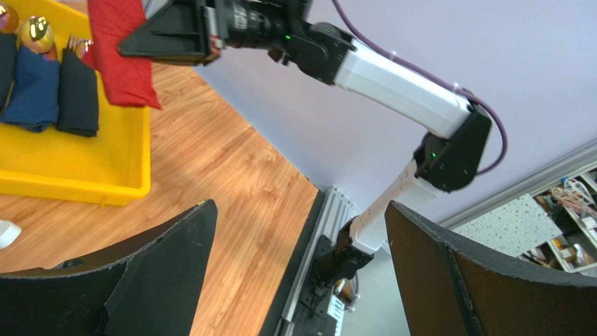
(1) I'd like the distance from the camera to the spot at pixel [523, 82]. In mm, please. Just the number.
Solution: 664
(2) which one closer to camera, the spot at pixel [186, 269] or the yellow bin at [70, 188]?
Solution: spot at pixel [186, 269]
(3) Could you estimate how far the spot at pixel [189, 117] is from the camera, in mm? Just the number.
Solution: 682
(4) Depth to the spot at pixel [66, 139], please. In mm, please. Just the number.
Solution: 463
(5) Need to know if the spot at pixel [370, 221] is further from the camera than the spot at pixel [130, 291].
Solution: yes
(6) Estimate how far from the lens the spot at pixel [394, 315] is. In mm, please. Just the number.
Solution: 780
